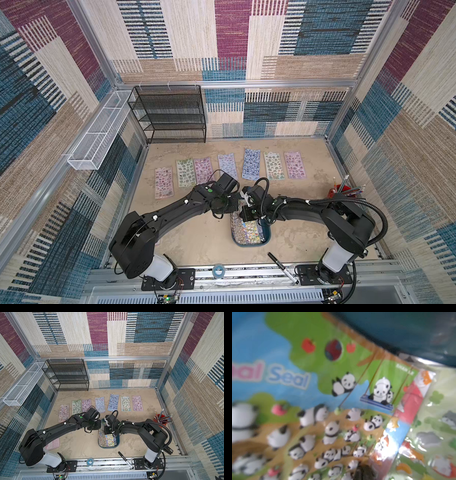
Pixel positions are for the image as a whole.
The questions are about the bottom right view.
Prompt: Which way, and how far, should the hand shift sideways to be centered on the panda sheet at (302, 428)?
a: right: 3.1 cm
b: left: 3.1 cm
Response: b

